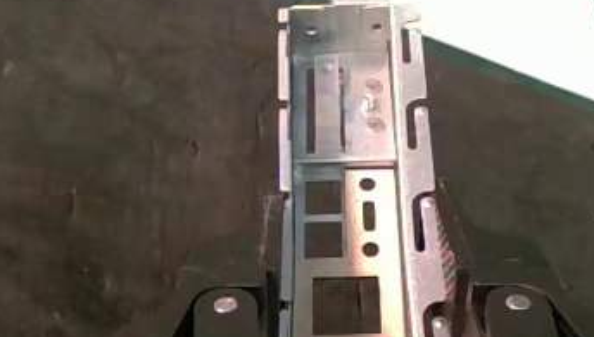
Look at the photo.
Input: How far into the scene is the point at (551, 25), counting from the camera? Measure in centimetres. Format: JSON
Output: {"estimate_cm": 56.3}
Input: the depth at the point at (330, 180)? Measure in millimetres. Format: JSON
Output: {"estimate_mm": 168}
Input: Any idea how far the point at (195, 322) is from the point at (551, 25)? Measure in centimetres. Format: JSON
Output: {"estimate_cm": 51.0}
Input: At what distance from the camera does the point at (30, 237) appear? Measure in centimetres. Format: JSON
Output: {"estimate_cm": 17.4}
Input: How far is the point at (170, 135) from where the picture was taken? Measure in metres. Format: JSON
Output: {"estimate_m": 0.204}
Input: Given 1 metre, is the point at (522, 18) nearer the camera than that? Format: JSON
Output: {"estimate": true}
